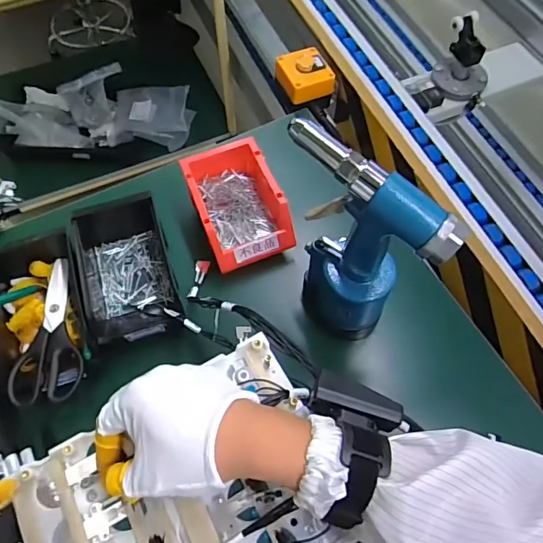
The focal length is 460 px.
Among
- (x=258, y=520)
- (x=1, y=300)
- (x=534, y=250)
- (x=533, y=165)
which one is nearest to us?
(x=258, y=520)

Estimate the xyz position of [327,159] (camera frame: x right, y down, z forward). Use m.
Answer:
(0.045, -0.090, 0.375)

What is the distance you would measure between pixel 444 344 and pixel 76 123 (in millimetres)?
1469

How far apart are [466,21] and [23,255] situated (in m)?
0.871

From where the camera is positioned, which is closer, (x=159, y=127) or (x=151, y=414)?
(x=151, y=414)

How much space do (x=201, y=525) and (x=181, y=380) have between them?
0.114 metres

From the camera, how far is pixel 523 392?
1.818 ft

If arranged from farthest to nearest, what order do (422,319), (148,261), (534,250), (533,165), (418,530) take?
(533,165)
(534,250)
(422,319)
(148,261)
(418,530)

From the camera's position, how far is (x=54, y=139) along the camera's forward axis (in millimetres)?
1519

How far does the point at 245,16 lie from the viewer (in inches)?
57.24

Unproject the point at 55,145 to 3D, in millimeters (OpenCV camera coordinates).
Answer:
(-712, -416, 1532)

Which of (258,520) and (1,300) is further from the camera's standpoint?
(1,300)

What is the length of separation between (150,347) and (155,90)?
1.341 metres

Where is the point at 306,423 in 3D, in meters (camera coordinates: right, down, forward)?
(0.024, 0.106, 0.324)

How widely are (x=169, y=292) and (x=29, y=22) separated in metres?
2.260

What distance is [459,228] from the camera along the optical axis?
1.169ft

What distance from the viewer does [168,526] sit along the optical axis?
1.153ft

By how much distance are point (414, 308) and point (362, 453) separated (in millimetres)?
435

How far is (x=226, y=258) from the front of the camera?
0.596m

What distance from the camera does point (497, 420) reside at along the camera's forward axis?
2.007 feet

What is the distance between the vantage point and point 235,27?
1.499m

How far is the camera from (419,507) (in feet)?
0.951

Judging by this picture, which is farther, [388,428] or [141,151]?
[141,151]
